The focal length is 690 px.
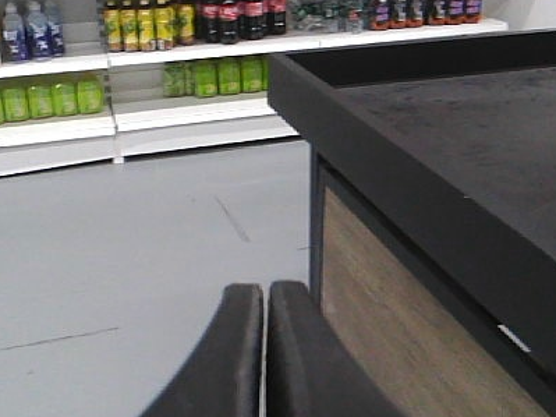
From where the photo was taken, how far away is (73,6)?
2.770 metres

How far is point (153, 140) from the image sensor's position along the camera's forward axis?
2.719 metres

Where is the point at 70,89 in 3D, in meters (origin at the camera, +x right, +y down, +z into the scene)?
(-0.831, -0.474, 2.722)

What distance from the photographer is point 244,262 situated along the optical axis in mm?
1988

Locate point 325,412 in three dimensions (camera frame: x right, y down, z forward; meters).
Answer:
(0.005, 0.023, 0.079)

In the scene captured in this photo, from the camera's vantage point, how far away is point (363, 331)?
1.133 m

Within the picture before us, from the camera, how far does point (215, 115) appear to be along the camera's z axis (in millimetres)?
2770

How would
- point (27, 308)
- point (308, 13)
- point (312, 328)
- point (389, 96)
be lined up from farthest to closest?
point (308, 13), point (27, 308), point (389, 96), point (312, 328)

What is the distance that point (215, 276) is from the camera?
6.297ft

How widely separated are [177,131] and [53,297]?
1.059 meters

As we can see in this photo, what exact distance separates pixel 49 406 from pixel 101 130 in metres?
1.388

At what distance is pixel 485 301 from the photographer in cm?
64.4

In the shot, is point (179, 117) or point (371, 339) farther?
point (179, 117)

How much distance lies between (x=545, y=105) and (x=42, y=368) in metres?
1.187

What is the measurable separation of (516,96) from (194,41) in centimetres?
189.1

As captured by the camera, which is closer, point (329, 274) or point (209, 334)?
point (209, 334)

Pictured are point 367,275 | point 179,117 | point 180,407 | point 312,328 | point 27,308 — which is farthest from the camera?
point 179,117

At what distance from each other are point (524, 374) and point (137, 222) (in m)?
1.683

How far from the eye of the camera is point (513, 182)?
33.23 inches

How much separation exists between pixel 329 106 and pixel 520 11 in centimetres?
255.3

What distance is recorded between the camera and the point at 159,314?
5.785 ft

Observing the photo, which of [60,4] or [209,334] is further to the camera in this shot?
[60,4]

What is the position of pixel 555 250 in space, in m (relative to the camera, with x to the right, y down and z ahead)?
(0.217, 0.032, 0.553)
